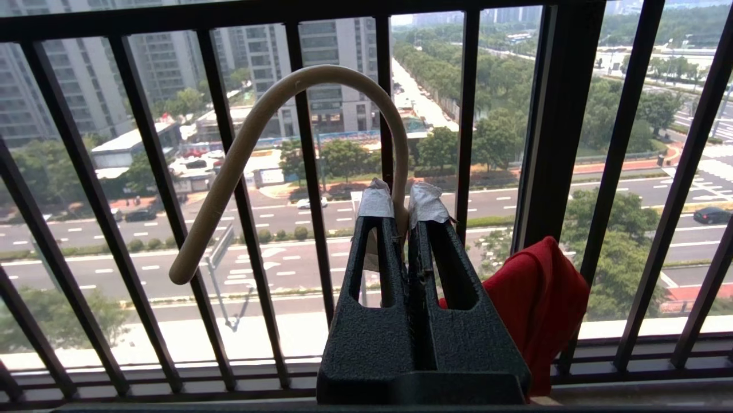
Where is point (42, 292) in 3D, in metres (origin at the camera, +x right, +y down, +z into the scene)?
(-0.560, 0.143, 0.647)

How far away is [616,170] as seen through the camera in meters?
0.54

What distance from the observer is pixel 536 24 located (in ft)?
1.54

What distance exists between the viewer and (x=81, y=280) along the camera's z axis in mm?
637

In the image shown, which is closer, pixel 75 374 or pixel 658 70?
pixel 658 70

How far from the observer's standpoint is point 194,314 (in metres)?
0.68

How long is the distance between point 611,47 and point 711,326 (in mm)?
577

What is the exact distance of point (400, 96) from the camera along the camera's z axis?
50.5cm

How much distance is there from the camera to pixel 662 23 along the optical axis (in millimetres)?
466

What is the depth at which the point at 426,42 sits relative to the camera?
0.48 m

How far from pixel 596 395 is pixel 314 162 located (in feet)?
2.19

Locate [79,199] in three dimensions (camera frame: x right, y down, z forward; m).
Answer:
(-0.438, -0.013, 0.569)

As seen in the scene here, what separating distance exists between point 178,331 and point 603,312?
2.538 feet

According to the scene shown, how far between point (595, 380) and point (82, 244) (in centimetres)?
91.7

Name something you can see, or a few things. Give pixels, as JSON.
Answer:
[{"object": "pale wire hanger", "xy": [298, 86]}]

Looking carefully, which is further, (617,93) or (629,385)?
(629,385)

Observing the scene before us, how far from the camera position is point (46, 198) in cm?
56.8
